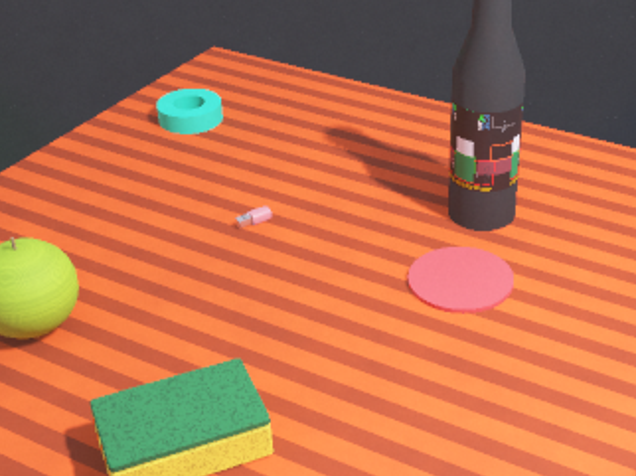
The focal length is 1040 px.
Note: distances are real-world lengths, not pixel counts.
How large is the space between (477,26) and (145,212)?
1.111 feet

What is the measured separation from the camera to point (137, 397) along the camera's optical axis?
0.691 metres

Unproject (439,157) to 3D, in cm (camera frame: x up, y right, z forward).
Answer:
(7.9, 11.8, 100.1)

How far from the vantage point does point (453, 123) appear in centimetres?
85.7

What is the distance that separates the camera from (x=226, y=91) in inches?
44.69

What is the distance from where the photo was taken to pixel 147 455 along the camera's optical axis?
0.648 m

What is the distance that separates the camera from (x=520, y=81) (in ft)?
2.701

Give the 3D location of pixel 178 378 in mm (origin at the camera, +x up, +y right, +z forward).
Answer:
(-93, -92, 705)

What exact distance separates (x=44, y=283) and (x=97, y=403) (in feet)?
0.391

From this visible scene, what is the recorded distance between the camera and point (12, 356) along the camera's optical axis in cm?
78.5

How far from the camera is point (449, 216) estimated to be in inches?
35.93

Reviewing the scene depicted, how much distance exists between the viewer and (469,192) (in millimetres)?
875

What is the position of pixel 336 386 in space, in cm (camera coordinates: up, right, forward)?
(-10.5, 1.4, 73.9)

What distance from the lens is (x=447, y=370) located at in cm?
74.6
